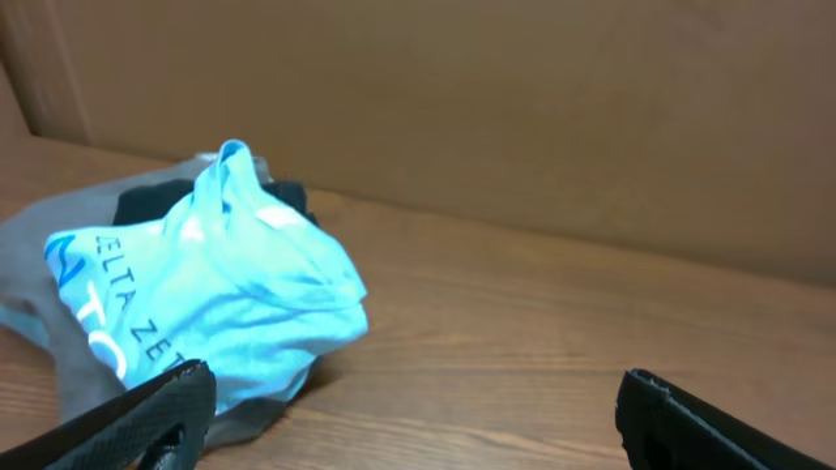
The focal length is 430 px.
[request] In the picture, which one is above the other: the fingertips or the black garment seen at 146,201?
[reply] the black garment seen at 146,201
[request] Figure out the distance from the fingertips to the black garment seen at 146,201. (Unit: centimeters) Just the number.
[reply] 38.5
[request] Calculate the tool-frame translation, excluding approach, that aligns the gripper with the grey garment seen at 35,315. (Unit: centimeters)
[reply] left: 30.5, down: 13.2
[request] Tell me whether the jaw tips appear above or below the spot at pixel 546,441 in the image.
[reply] above
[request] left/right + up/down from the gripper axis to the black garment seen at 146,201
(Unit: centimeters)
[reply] left: 24.8, down: 6.9
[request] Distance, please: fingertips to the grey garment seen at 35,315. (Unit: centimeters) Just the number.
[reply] 38.8
